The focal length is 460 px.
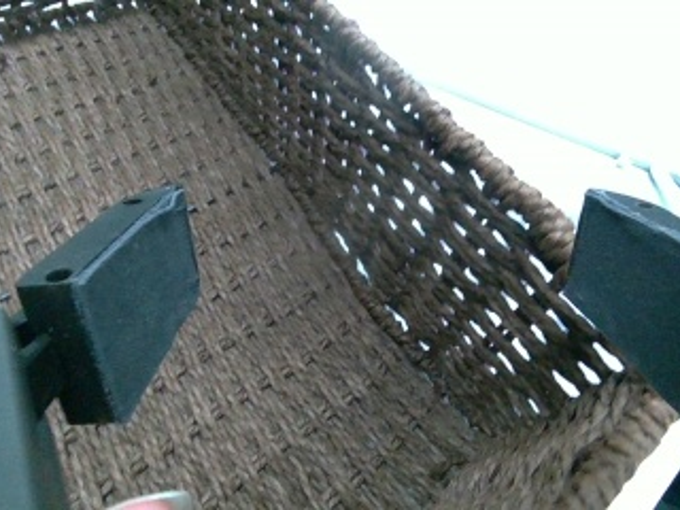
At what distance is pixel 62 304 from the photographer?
0.064 metres

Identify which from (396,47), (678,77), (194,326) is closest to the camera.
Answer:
(194,326)

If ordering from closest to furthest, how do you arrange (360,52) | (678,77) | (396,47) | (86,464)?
(360,52) < (86,464) < (396,47) < (678,77)

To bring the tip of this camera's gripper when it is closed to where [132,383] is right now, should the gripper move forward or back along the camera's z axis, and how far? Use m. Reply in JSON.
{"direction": "back", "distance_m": 0.032}

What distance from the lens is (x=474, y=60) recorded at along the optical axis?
1.205ft

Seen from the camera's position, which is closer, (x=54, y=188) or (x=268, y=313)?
(x=268, y=313)

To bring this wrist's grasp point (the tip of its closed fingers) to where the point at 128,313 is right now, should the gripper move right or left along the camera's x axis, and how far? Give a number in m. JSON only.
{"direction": "left", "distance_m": 0.042}

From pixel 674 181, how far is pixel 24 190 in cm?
41.6

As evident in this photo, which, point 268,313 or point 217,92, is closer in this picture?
point 268,313

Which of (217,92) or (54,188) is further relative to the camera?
(217,92)

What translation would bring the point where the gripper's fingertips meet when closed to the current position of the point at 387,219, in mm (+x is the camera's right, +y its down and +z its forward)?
(12, -10, 87)

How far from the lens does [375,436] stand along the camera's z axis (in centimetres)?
20.1

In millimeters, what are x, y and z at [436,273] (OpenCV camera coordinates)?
(38, 7, 179)

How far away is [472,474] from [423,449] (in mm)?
36

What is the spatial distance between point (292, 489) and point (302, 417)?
0.029 m

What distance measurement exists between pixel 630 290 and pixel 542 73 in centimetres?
35.1

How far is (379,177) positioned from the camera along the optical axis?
0.605 ft

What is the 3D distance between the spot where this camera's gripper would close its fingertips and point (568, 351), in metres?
0.076

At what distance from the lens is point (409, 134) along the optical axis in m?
0.157

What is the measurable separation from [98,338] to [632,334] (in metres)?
0.088

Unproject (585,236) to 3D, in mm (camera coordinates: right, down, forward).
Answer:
(50, -4, 92)

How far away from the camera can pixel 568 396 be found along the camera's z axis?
0.475 ft

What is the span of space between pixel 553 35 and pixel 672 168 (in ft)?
0.540

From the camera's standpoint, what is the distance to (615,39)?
42.2cm

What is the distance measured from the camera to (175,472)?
18.3 cm

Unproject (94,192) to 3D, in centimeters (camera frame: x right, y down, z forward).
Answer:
(-12.9, -3.3, 24.7)

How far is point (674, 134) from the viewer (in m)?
0.357
